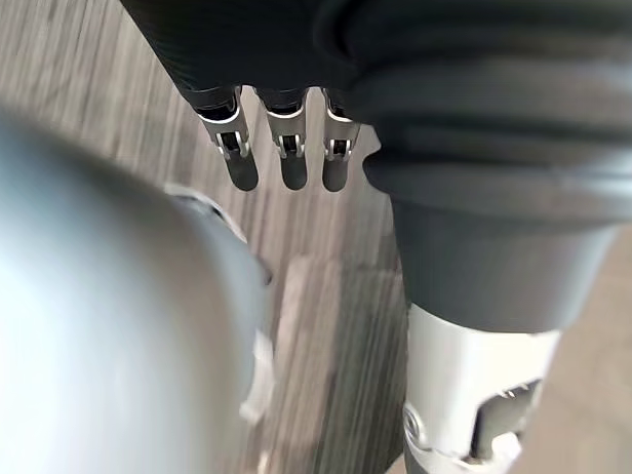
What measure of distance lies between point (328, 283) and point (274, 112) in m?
0.467

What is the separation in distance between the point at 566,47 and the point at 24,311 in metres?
0.162

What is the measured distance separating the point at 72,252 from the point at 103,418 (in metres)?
0.067

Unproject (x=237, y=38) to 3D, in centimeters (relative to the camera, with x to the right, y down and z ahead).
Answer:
(-1.7, -4.4, 7.1)

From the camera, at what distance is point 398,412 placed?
62.9 cm

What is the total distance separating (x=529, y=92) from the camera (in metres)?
0.046

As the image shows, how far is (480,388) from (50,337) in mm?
139

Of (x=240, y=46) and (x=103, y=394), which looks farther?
(x=103, y=394)

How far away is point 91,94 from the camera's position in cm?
48.2

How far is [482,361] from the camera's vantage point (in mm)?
62

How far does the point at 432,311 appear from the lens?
0.216 feet

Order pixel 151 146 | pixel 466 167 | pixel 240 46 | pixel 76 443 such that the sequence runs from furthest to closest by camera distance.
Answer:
pixel 151 146 → pixel 76 443 → pixel 240 46 → pixel 466 167

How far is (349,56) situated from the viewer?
64 millimetres

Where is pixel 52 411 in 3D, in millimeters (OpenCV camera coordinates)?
(-91, 60, 106)

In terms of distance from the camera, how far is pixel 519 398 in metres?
0.063

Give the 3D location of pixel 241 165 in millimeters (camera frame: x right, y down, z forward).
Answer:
(-38, -37, 163)

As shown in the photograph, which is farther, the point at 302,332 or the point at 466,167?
the point at 302,332

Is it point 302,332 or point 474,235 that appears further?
point 302,332

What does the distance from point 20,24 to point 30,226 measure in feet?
1.813

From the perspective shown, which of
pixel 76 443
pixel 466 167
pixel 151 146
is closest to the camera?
pixel 466 167

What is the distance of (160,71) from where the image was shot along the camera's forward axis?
1.655ft

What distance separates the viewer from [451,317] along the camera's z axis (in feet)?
0.206

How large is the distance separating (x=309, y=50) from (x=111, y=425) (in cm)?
14.7
